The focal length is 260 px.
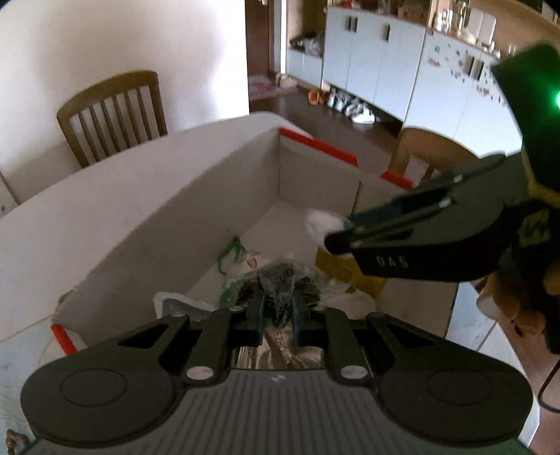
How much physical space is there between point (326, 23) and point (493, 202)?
2.561 m

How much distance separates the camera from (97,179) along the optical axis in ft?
1.256

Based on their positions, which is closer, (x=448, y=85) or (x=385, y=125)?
(x=448, y=85)

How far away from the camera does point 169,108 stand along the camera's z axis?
1.024 m

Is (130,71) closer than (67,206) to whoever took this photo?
No

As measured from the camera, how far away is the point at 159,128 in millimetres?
992

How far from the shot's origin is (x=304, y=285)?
0.493ft

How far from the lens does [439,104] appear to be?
1.394 metres

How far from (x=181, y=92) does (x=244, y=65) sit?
327 mm

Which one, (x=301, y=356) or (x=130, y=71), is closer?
(x=301, y=356)

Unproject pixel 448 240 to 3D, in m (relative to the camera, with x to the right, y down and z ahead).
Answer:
(0.065, 0.003, 0.085)

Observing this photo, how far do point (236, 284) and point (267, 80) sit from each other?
2985mm

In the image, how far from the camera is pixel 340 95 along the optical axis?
84.58 inches

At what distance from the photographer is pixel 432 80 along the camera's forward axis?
1.333 metres

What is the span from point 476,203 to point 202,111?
1264 millimetres

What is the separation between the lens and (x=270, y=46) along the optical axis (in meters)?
2.453

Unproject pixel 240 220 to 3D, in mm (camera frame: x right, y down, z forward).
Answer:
(-41, -14, 288)

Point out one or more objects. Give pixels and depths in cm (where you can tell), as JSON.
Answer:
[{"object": "white bag", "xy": [320, 222]}, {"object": "open cardboard box", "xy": [146, 245], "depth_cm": 18.6}]
